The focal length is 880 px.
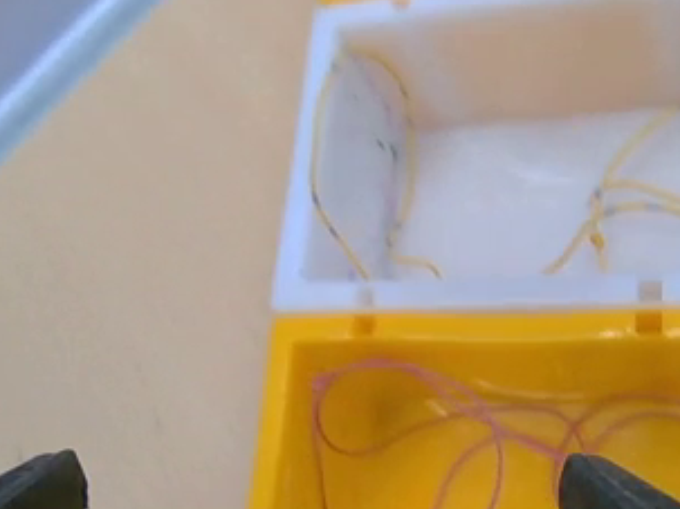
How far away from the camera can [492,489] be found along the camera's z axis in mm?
320

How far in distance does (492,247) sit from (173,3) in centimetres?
24.1

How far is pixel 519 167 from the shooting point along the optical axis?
0.367 meters

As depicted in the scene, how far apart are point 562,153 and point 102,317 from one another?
228 millimetres

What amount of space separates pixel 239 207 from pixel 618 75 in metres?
0.179

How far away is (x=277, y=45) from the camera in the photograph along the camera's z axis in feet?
1.479

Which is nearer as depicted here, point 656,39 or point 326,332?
point 326,332

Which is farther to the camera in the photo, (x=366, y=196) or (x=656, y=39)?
(x=366, y=196)

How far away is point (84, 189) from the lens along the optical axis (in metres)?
0.467

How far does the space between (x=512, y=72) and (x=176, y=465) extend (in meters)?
0.216

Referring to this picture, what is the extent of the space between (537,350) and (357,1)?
0.149m

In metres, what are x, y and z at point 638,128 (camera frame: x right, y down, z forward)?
(0.118, -0.049, 0.353)

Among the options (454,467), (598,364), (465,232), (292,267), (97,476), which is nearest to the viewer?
(598,364)

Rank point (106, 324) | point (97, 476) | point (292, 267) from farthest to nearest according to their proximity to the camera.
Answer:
point (106, 324) → point (97, 476) → point (292, 267)

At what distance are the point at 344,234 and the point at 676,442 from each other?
5.53 inches

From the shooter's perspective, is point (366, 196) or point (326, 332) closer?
point (326, 332)

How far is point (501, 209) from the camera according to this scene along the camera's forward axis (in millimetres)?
363

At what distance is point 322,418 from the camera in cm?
30.1

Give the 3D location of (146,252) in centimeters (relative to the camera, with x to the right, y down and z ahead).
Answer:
(-9.4, 0.0, 43.4)

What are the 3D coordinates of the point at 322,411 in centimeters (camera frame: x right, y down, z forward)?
(-0.6, 5.5, 30.1)

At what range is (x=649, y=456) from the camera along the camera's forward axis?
0.992 ft

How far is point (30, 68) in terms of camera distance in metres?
0.519

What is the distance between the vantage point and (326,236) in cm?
31.6
